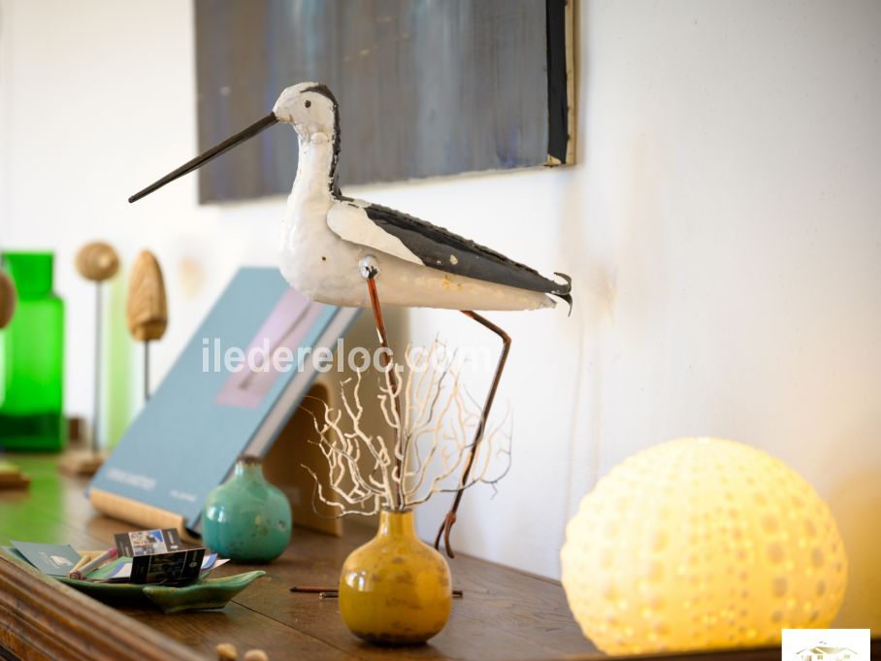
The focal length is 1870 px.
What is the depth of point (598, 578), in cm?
109.5
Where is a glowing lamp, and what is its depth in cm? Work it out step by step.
Pixel: (701, 551)
Opposite edges: (562, 560), (841, 543)
Span in the image = √((841 − 562)² + (560 − 543)²) = 280 px
True span ≈ 16.1 cm
Depth = focal length × true span ÷ span in the image = 1870 × 16.1 ÷ 280 = 107.5 cm
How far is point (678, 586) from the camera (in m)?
1.068
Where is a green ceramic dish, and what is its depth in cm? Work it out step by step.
Pixel: (169, 595)
Opposite edges: (56, 578), (265, 572)
Span in the image = √((265 − 56)² + (578 − 572)²) = 209 px
True span ≈ 13.9 cm
Depth = focal length × true span ÷ span in the image = 1870 × 13.9 ÷ 209 = 124.4 cm
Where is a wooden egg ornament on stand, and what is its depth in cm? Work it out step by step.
Pixel: (94, 272)
Opposite edges: (83, 475), (101, 242)
Span in the image = √((101 − 83)² + (475 − 242)²) = 234 px
True span ≈ 26.1 cm
Depth = focal length × true span ÷ span in the image = 1870 × 26.1 ÷ 234 = 208.6 cm
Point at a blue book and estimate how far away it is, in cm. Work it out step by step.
Pixel: (218, 400)
Opposite edges: (120, 517), (306, 297)
Span in the image = √((306 − 120)² + (517 − 297)²) = 288 px
True span ≈ 25.0 cm
Depth = focal length × true span ÷ span in the image = 1870 × 25.0 ÷ 288 = 162.3 cm
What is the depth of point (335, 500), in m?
1.545
